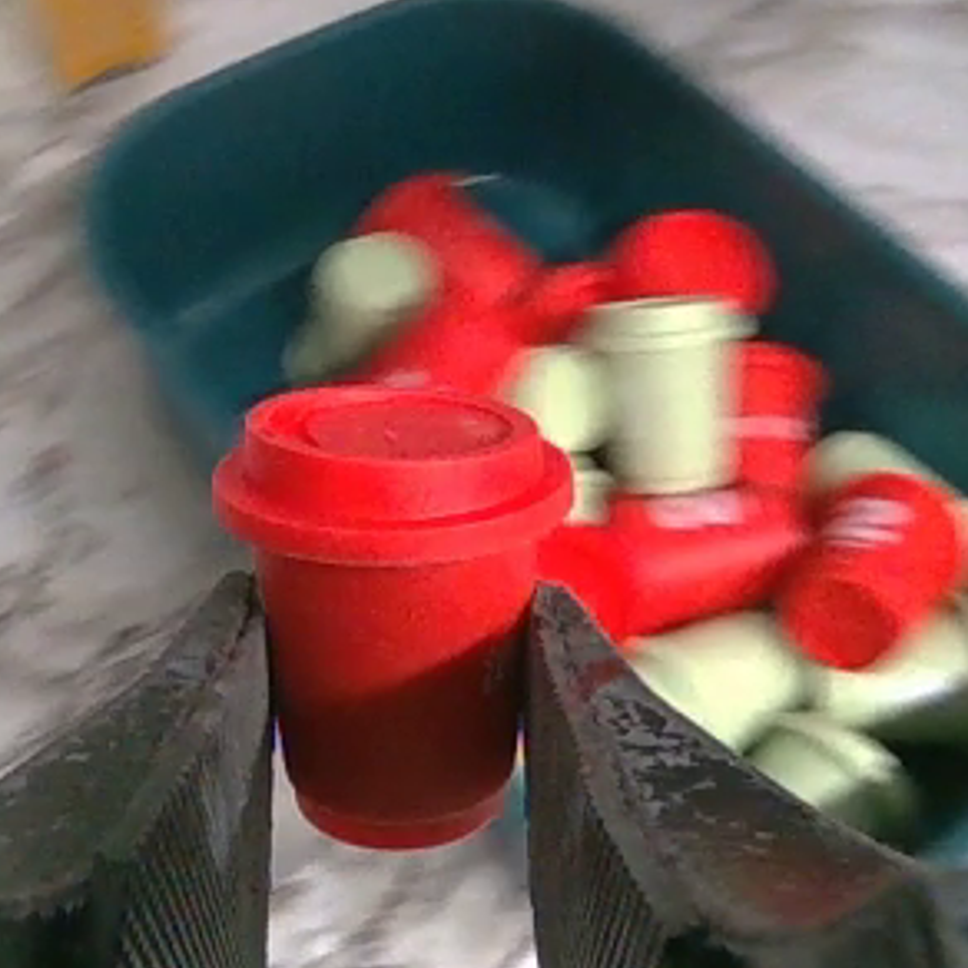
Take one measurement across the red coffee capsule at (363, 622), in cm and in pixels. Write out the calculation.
Real size ≈ 4.8 cm
Edges: (320, 826), (413, 392)
Size in pixels = √((413 − 320)² + (826 − 392)²) = 444 px
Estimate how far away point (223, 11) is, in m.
0.443
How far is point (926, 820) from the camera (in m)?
0.269
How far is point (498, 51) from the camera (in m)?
0.363
